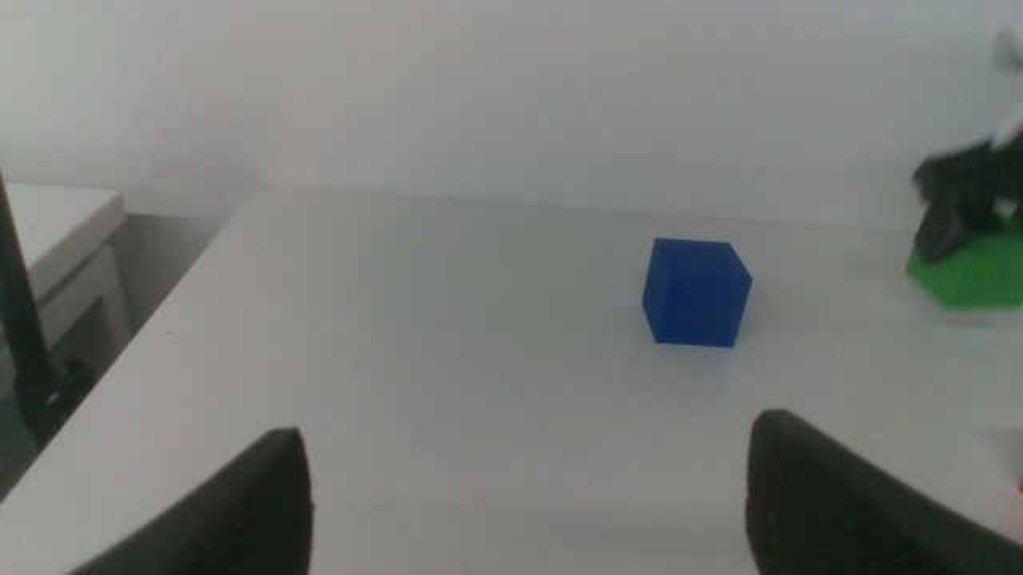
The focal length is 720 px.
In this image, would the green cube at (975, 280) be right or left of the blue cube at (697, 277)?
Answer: right
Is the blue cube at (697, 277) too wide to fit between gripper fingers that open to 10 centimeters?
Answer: no
